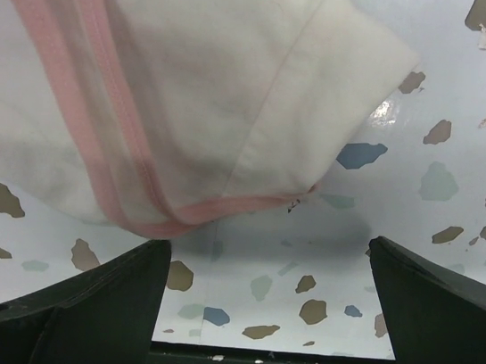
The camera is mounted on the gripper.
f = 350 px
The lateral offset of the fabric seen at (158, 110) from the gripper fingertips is 4 cm to the left.
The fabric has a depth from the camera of 12 cm.
